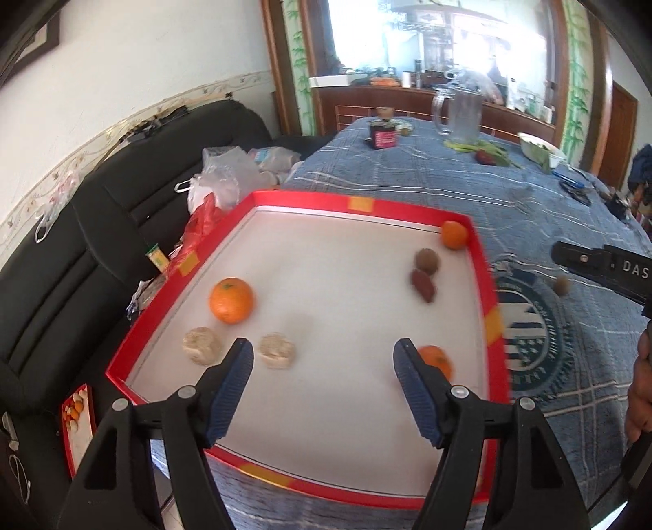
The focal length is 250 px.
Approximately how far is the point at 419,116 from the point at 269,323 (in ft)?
3.575

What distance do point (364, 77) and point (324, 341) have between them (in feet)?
4.135

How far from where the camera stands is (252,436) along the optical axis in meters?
0.124

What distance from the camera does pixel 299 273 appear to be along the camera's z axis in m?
0.218

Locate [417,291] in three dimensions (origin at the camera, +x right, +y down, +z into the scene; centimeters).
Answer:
(7.7, 1.3, 19.7)

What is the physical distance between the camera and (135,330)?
14.8 centimetres

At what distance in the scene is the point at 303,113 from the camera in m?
1.292

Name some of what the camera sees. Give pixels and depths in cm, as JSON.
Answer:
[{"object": "kiwi", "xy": [426, 261], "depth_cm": 20.1}, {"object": "dark red fruit", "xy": [424, 285], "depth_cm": 18.8}]

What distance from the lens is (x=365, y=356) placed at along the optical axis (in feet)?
0.526

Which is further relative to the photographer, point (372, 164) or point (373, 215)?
point (372, 164)

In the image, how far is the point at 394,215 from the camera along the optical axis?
0.854 feet

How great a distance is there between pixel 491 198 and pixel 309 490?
1.317 feet

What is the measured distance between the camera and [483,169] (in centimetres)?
36.2

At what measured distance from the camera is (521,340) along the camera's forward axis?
15.8cm

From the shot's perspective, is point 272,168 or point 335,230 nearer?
point 335,230

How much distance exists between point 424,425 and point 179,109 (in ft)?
4.376

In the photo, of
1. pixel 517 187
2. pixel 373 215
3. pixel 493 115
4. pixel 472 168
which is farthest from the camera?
pixel 493 115

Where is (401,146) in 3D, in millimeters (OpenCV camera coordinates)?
(156, -259, 438)
